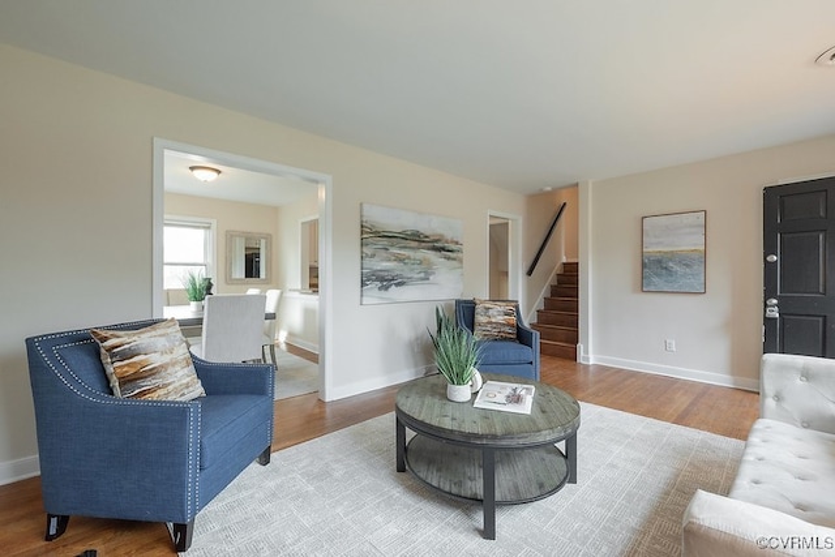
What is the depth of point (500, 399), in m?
1.997
